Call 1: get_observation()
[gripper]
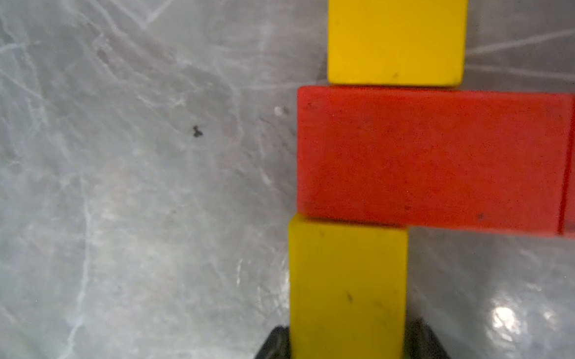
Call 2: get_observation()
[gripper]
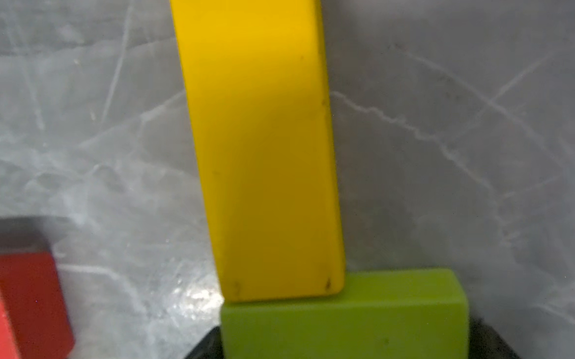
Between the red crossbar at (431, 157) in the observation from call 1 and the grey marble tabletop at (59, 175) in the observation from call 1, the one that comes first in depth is the red crossbar.
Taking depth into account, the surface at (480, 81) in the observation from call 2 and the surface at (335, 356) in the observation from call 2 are 7.3 cm apart.
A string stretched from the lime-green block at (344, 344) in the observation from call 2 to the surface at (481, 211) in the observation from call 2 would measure 4.8 cm.
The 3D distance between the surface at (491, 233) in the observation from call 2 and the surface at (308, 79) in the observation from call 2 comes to 6.3 cm.
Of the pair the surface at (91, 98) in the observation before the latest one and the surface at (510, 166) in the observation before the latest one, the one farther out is the surface at (91, 98) in the observation before the latest one.
